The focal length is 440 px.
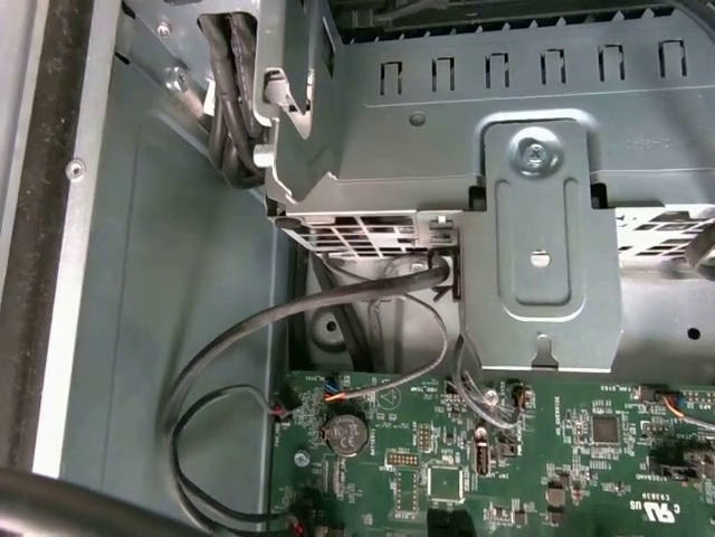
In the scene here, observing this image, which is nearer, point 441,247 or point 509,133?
point 509,133

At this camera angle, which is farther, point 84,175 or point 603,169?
point 603,169

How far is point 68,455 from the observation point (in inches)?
4.09

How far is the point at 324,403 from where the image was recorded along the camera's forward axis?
227 millimetres

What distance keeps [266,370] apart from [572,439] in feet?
0.496

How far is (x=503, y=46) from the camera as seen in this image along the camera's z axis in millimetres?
156

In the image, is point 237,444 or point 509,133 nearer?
point 509,133

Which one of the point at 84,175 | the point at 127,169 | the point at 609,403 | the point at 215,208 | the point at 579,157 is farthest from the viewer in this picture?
the point at 609,403

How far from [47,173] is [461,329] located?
0.126 m

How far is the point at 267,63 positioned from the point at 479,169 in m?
0.081

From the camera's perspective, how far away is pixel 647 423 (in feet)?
0.664

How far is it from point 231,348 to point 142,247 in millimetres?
67

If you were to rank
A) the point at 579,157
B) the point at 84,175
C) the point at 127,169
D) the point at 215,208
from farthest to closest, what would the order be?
the point at 215,208 > the point at 579,157 > the point at 127,169 > the point at 84,175

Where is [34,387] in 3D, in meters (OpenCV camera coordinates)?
(-0.070, 0.025, 0.095)

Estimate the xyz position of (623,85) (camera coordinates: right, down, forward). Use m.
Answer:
(0.088, -0.062, 0.145)

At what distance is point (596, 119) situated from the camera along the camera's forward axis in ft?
0.478

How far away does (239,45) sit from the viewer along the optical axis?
13.1 cm

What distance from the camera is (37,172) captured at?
3.86 inches

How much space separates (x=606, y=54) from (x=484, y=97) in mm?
42

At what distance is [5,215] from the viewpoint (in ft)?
0.313

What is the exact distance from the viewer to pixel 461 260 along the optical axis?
0.150 meters

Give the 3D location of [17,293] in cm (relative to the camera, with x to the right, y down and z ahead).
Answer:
(-7.4, 0.4, 9.5)

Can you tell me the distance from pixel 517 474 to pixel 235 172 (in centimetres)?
18.6
